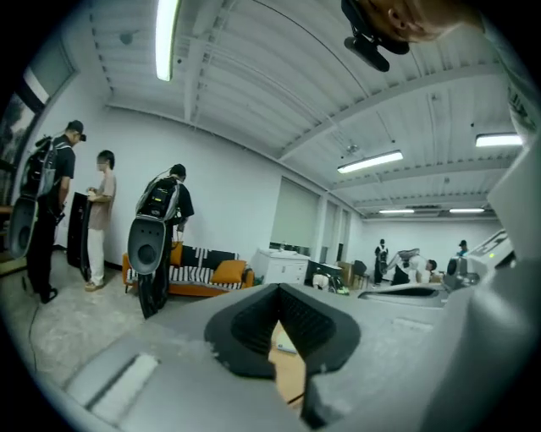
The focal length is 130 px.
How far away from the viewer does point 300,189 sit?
3172 millimetres

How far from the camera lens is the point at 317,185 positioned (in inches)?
133.36

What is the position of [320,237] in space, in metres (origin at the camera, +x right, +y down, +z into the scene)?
(1.356, 0.574, 3.306)

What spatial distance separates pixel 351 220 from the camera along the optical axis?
418.4 cm

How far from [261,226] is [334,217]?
271.0 cm

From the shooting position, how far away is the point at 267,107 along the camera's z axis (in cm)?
153.5

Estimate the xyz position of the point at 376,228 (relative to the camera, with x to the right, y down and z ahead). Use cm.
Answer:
(402.9, 46.3, 401.7)

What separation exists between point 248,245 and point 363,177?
9.923 feet

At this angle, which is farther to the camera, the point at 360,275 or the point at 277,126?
the point at 360,275

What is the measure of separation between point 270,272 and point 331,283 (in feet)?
3.341

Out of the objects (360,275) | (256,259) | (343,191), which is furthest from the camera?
(343,191)

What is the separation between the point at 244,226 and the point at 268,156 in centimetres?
146.5

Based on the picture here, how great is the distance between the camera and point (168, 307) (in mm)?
1052

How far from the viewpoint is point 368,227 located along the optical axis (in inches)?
168.38

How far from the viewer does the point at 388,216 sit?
3654 millimetres

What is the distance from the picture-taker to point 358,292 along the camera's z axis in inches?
97.98

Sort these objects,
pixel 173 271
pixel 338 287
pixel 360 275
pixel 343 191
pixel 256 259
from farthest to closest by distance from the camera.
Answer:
pixel 343 191 → pixel 360 275 → pixel 256 259 → pixel 338 287 → pixel 173 271

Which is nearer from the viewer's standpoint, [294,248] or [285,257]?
[285,257]

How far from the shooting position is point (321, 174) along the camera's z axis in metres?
3.017

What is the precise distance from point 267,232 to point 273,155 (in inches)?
62.24

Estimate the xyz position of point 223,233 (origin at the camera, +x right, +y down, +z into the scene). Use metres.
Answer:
(-0.823, 0.306, 2.140)

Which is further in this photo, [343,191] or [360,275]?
[343,191]

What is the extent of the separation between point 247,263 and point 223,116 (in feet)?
8.676
